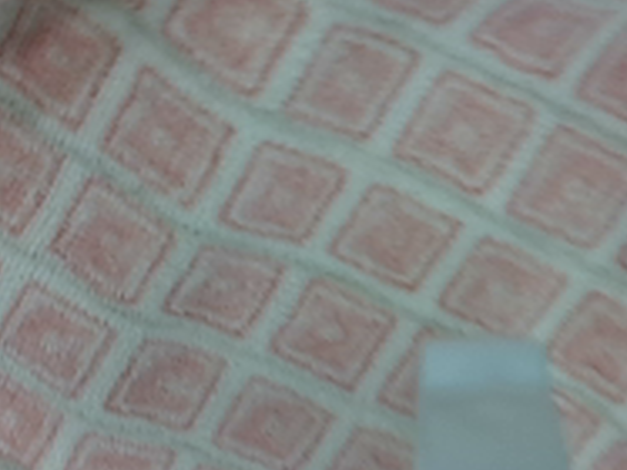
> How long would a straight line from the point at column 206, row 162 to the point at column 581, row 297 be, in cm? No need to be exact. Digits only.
7
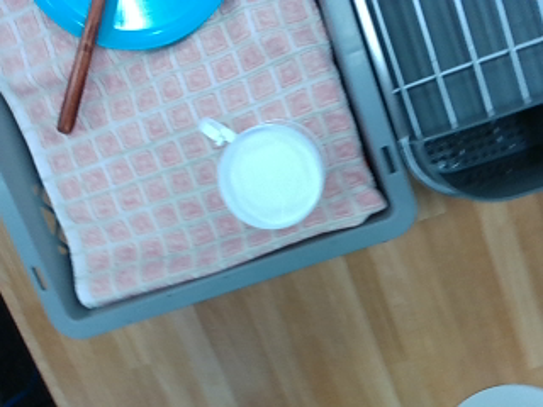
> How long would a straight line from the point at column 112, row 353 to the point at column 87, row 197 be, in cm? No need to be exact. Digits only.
21
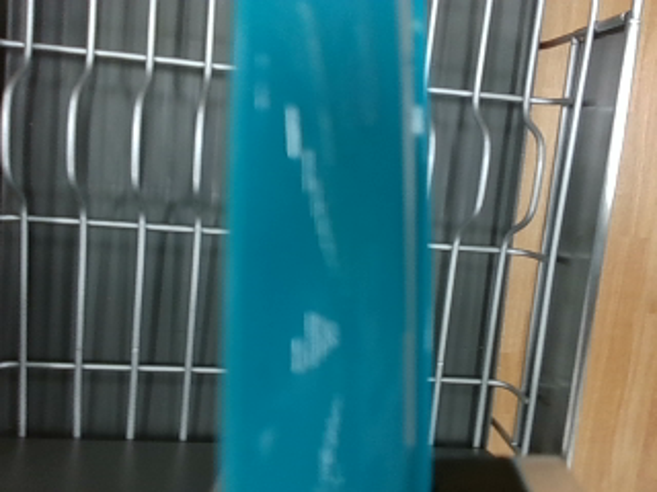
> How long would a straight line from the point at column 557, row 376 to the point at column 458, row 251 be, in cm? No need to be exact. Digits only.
9
